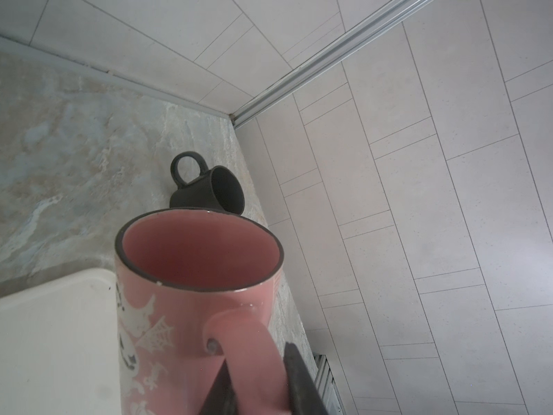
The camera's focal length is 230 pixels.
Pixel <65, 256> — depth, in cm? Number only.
23.1
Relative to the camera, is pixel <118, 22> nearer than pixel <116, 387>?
Nope.
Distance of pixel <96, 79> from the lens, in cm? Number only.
33.0
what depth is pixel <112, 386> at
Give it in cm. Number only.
22.6
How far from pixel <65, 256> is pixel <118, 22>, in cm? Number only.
29.5
